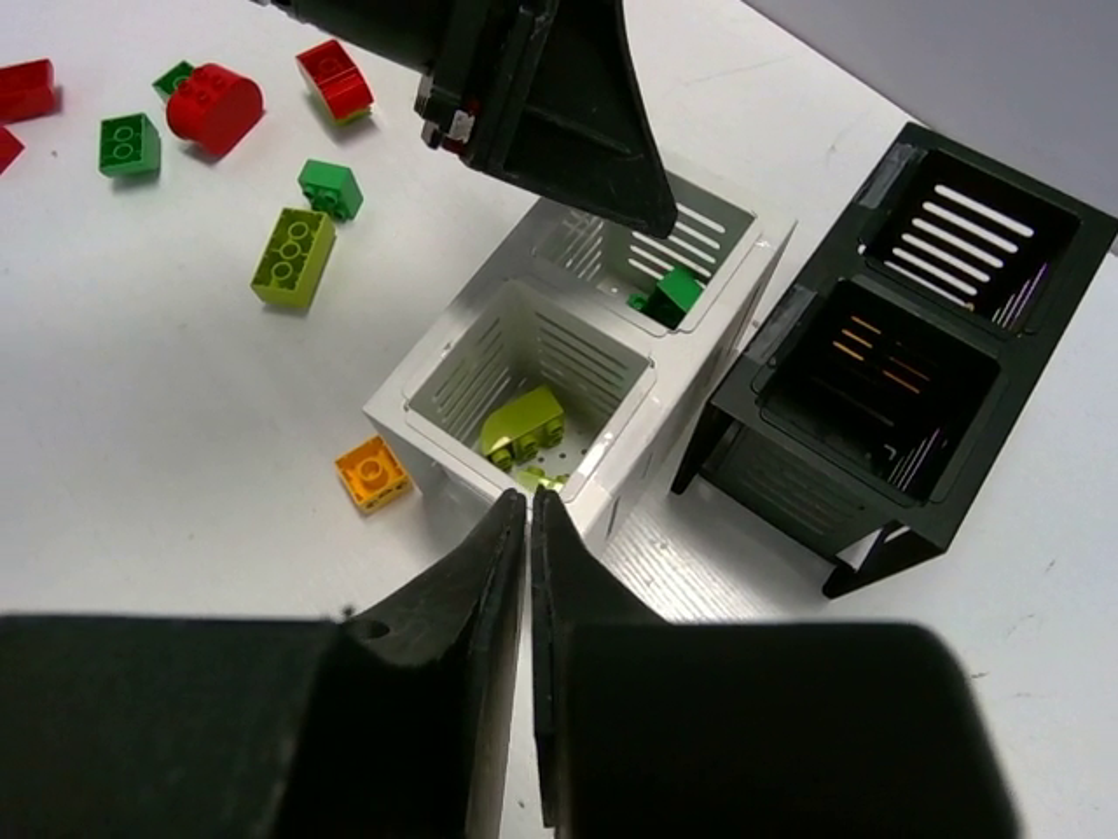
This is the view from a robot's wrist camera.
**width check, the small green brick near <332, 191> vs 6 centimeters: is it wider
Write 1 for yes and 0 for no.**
0

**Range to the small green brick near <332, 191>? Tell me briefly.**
Close to 45.5 centimeters.

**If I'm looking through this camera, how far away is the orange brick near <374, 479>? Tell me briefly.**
38.5 centimeters or so.

